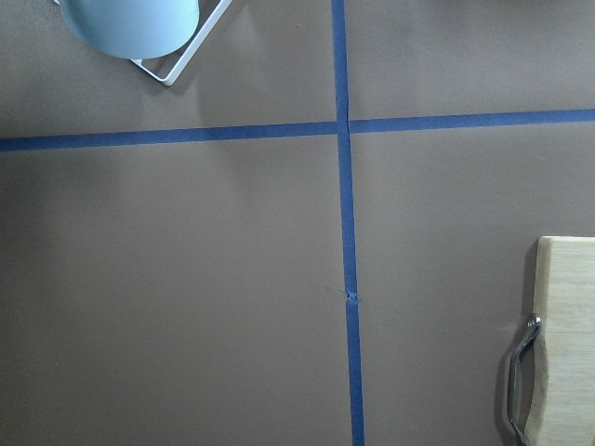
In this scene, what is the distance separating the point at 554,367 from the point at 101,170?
1.264 feet

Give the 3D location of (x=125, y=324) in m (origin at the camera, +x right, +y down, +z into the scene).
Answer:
(-0.137, 0.079, 0.343)

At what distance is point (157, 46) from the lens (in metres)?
0.241

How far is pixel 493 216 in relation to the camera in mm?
343

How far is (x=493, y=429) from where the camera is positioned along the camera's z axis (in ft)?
1.158

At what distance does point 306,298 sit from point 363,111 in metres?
0.154

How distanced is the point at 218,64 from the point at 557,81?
0.870 feet

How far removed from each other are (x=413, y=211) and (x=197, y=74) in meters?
0.199

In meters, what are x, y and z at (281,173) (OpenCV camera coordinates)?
(-0.013, -0.041, 0.339)

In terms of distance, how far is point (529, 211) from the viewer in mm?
344

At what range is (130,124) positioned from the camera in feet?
1.099

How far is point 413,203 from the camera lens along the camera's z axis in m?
0.342

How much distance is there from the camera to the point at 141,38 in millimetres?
234

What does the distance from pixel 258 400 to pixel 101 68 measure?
0.946 ft

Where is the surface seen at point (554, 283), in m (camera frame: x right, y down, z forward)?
(0.198, 0.045, 0.334)

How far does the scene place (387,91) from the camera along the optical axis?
0.337 m

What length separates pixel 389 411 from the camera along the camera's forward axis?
0.351 m

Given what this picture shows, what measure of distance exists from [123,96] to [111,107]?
1.3 cm
